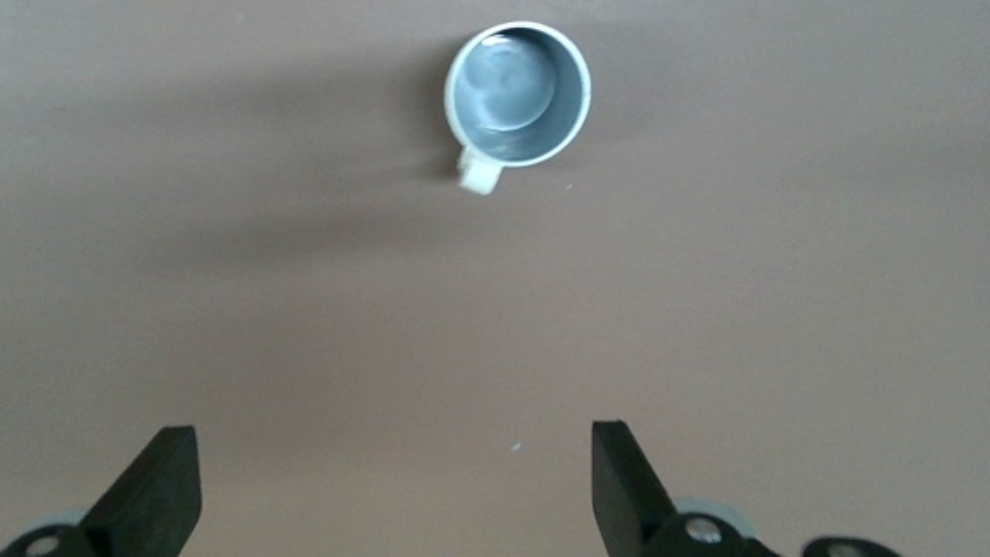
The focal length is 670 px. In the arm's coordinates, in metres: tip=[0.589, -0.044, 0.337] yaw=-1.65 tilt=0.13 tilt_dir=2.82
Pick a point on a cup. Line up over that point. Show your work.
Cup: pixel (519, 78)
Where the gripper would land: (435, 162)
Gap right in the picture ≈ 0.060 m
Gap up in the picture ≈ 0.060 m
Picture right, in the arm's axes = (cos(yaw), sin(yaw)) = (cos(-1.65), sin(-1.65)) = (-0.079, -0.997)
Picture up, in the arm's axes = (-sin(yaw), cos(yaw)) = (0.997, -0.079)
Move = gap right × picture right + gap up × picture up = 0.060 × (-0.079, -0.997) + 0.060 × (0.997, -0.079) = (0.055, -0.065) m
Target = tip + move = (0.589, -0.044) + (0.055, -0.065) = (0.644, -0.109) m
Length of the move = √(0.055² + (-0.065)²) = 0.085 m
Already lined up (within 0.02 m)? 0.085 ≥ 0.02, so no
